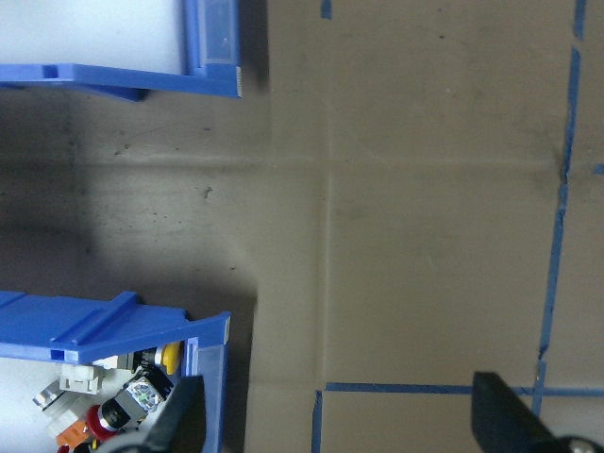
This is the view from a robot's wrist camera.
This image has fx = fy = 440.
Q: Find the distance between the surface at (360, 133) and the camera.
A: Close to 42.3 centimeters.
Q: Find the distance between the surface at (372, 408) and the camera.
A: Close to 47.5 centimeters.
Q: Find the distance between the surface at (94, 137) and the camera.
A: Close to 42.7 centimeters.
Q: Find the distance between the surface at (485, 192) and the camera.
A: Close to 43.1 centimeters.
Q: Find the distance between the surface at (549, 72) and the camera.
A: Close to 41.1 centimeters.
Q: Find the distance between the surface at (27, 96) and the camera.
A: Close to 42.1 centimeters.
